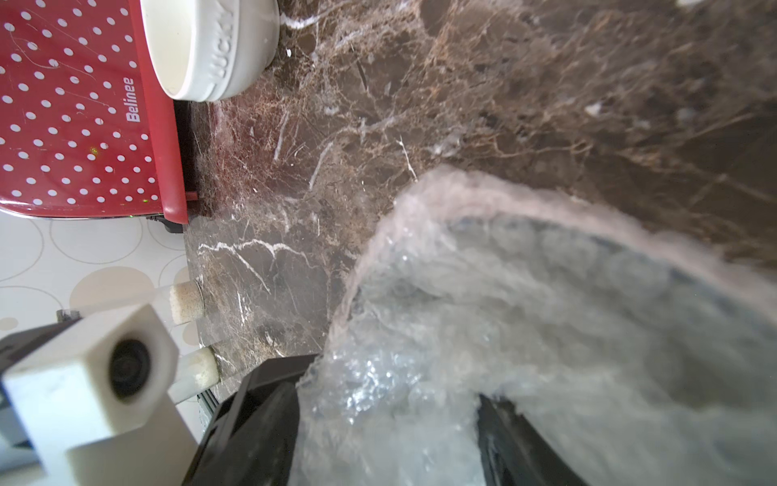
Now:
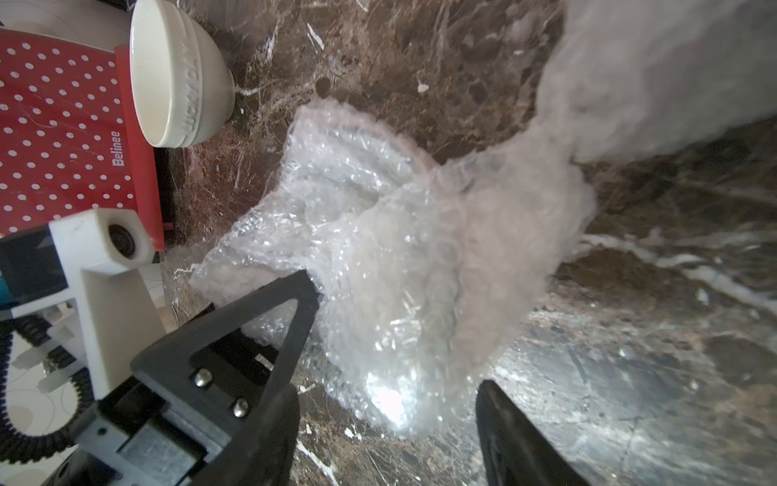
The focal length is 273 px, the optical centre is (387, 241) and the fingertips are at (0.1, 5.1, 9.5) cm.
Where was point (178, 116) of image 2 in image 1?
[205, 54]
